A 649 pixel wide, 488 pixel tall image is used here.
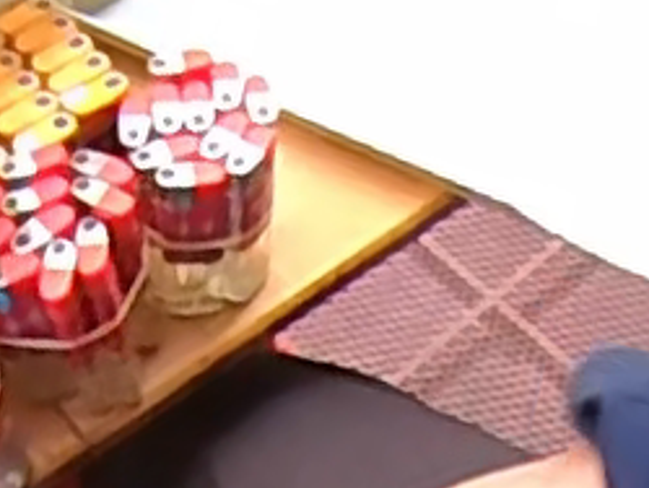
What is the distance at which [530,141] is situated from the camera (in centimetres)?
59.4

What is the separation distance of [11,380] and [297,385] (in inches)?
5.01

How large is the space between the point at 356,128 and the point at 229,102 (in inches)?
3.18

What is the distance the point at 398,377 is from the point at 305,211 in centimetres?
56.9

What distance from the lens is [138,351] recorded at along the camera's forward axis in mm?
550

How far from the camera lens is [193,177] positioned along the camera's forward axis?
1.656 ft

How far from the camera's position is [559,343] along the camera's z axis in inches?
46.28

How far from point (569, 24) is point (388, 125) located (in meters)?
0.10

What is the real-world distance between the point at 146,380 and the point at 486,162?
154mm

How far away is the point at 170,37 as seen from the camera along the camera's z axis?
0.63 m

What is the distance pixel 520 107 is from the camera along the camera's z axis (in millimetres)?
606

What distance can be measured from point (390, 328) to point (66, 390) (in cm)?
65.8

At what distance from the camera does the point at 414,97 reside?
0.61 meters

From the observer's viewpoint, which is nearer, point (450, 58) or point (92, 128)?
point (92, 128)

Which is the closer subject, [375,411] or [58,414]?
[58,414]

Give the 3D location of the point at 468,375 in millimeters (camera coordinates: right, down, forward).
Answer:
(108, 98, 1160)

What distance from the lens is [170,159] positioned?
50.6 centimetres

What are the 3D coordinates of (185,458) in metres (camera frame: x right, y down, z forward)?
(-0.054, 0.083, 0.591)

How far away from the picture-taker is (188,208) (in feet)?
1.68

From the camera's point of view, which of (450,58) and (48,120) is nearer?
(48,120)

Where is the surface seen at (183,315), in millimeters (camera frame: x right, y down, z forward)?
(-52, 26, 558)
